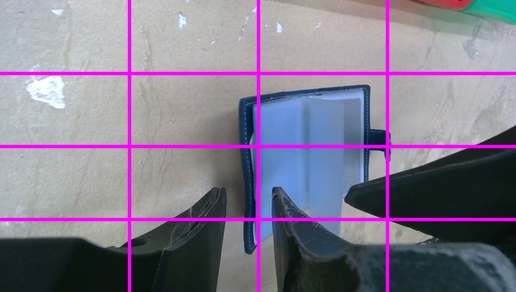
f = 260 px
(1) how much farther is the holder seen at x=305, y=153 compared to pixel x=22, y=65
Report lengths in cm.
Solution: 5.6
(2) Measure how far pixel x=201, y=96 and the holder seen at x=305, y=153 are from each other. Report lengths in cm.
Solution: 8.3
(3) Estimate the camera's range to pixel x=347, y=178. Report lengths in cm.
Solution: 23.4
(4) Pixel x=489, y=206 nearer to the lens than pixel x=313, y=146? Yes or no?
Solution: Yes.
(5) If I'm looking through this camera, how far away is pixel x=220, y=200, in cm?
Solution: 13.2
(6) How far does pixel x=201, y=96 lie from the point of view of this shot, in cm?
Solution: 17.7
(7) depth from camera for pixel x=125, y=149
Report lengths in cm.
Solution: 16.1
